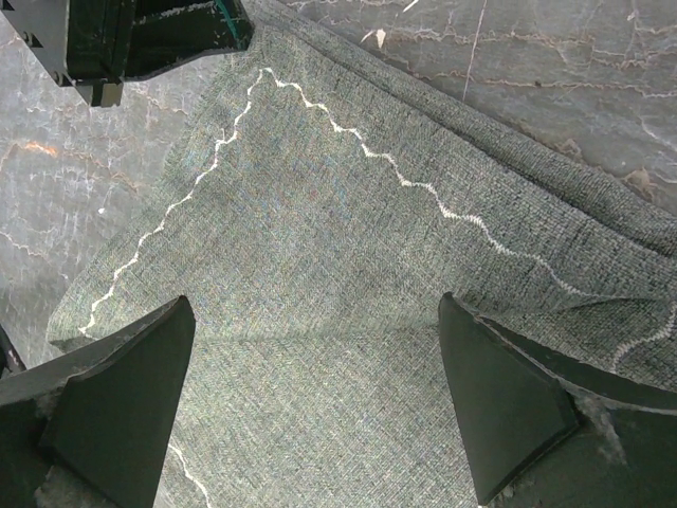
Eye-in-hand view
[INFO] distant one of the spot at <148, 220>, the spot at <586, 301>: The spot at <148, 220>
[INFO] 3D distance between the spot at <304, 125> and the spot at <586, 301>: 133mm
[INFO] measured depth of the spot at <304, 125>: 207mm
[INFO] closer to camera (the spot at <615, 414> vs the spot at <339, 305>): The spot at <615, 414>
